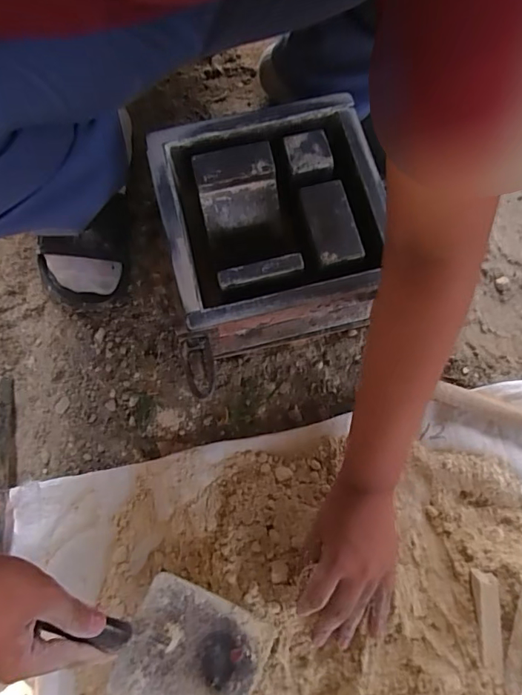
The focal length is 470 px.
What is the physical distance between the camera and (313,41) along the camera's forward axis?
542 mm

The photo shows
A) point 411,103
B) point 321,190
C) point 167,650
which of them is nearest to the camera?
point 411,103

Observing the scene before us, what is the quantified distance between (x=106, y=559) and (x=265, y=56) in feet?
2.165

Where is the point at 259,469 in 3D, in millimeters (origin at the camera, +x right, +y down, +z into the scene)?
(-2, 144, 557)

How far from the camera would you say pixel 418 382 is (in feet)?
1.334

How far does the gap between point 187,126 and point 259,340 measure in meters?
0.261

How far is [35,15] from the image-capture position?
9.50 inches

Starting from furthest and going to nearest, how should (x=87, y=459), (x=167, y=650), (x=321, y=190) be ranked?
(x=87, y=459) → (x=321, y=190) → (x=167, y=650)

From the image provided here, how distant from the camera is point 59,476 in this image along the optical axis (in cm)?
57.3

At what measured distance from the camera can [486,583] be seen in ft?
1.588

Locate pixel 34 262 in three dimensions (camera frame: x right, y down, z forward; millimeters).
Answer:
(-307, -115, 642)

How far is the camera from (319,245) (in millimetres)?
506

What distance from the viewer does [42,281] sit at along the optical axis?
2.044ft

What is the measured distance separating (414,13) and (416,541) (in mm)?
492

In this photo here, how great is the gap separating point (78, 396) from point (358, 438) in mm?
352

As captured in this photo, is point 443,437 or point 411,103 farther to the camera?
point 443,437

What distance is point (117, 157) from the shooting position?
562 mm

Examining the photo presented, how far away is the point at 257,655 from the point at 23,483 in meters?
0.331

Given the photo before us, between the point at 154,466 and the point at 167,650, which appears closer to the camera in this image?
the point at 167,650

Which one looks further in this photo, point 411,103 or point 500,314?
point 500,314

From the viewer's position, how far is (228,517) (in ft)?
1.759

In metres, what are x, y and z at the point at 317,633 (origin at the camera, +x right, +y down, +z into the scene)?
(0.058, 0.294, 0.487)

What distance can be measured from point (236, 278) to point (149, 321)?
0.176 meters
